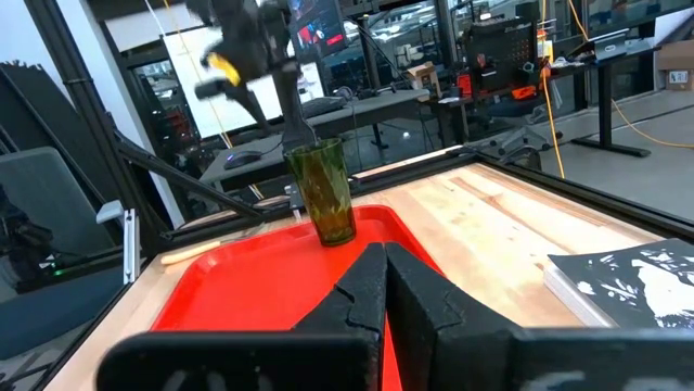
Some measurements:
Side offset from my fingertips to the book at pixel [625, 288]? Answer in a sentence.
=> The left-right offset of the book at pixel [625, 288] with respect to the end effector is 22.7 cm to the right.
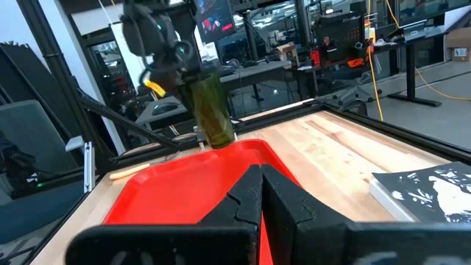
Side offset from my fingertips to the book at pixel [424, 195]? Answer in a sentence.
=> The left-right offset of the book at pixel [424, 195] with respect to the end effector is 22.7 cm to the right.
